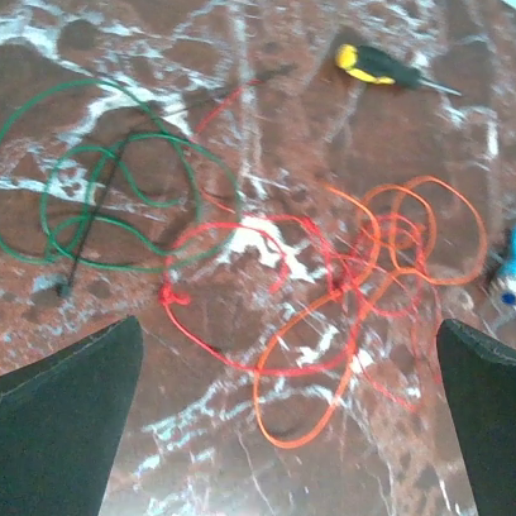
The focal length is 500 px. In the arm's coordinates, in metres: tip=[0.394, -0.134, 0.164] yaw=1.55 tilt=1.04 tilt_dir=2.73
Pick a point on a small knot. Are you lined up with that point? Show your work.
Small knot: at (170, 297)
Where the gripper would land if it went straight down: (126, 307)
Error right in the image: about 0.026 m
Error up in the image: about 0.005 m
Image right, in the arm's axes = (cos(yaw), sin(yaw)) = (cos(1.55), sin(1.55)) = (0.021, 1.000)
Image up, in the arm's axes = (-sin(yaw), cos(yaw)) = (-1.000, 0.021)
Move = error right * image right + error up * image up = 0.026 * (0.021, 1.000) + 0.005 * (-1.000, 0.021) = (-0.004, 0.026) m
New position = tip + move = (0.394, -0.134) + (-0.004, 0.026) = (0.390, -0.108) m
Distance to move = sqrt((-0.004)^2 + 0.026^2) = 0.026 m
Lined up (within 0.02 m)? 0.026 >= 0.02, so no
